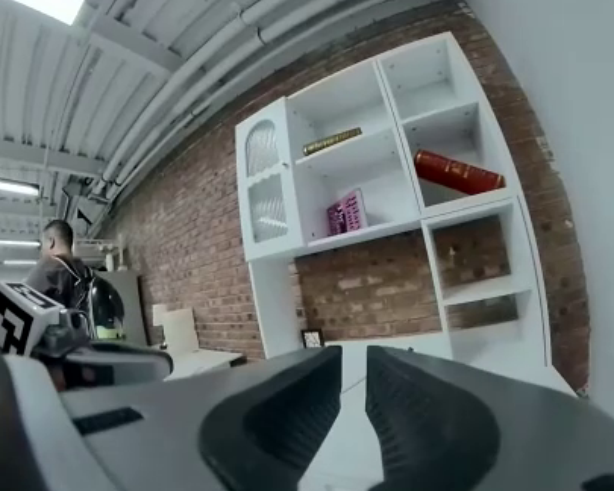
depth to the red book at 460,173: 55.5 cm
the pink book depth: 84.5 cm
